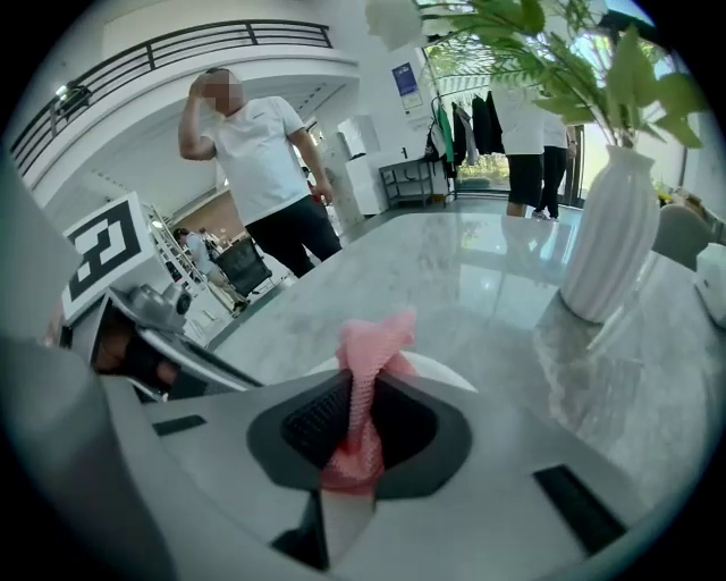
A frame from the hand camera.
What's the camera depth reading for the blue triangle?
I'd need a view that shows the blue triangle, and this one doesn't.
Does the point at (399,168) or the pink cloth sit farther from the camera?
The point at (399,168)
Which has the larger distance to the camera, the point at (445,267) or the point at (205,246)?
The point at (205,246)
